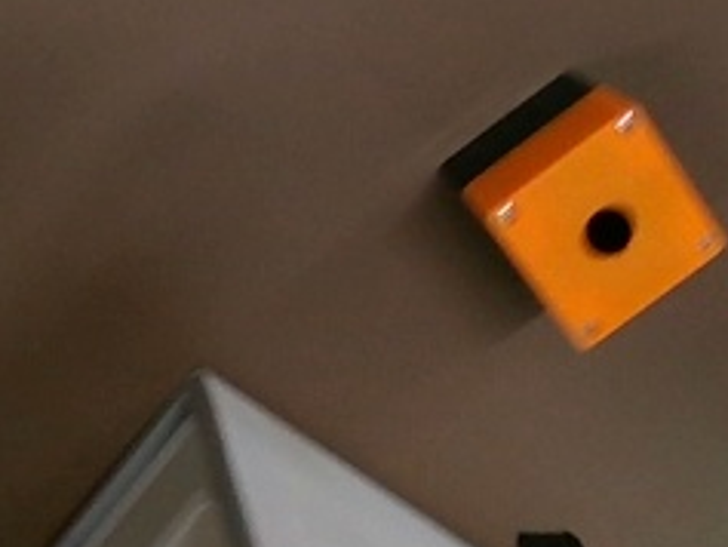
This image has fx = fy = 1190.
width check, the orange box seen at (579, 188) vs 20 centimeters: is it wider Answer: no
